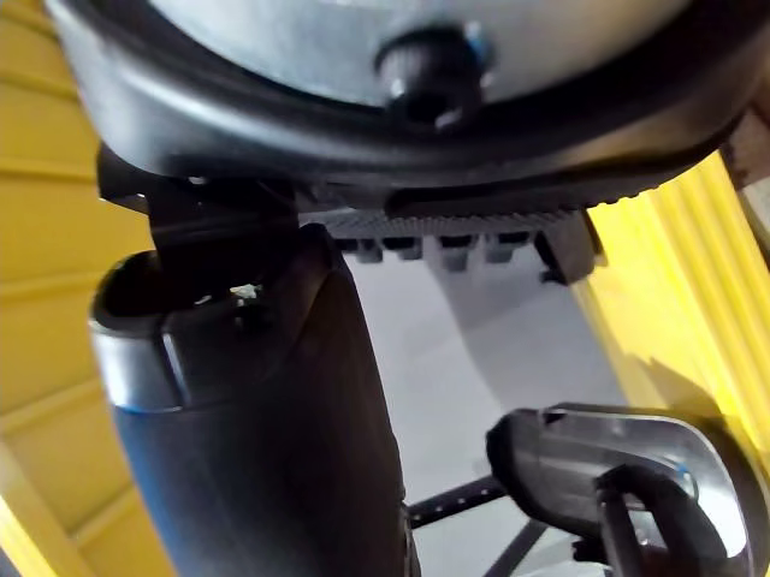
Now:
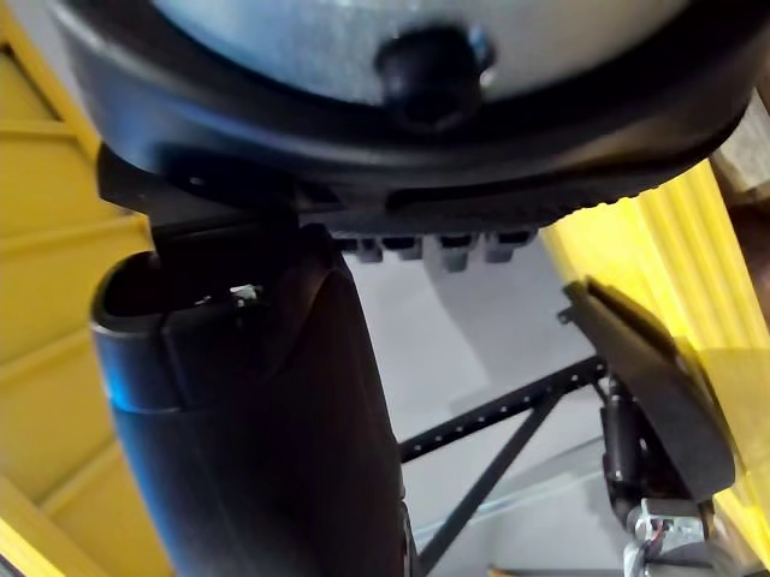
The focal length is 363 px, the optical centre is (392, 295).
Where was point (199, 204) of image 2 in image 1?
on the gripper
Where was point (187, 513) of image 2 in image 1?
on the gripper
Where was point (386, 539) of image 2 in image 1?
on the gripper
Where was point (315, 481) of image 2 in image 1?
on the gripper
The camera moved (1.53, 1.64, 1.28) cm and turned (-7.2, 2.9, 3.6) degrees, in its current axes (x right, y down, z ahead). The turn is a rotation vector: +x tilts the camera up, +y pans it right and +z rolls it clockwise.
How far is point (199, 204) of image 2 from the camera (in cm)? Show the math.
In image 1: it moves with the camera, so can't triangulate
Depth by eye ≈ 6.4 cm
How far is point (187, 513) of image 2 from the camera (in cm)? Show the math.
In image 1: it moves with the camera, so can't triangulate
Depth by eye ≈ 6.2 cm
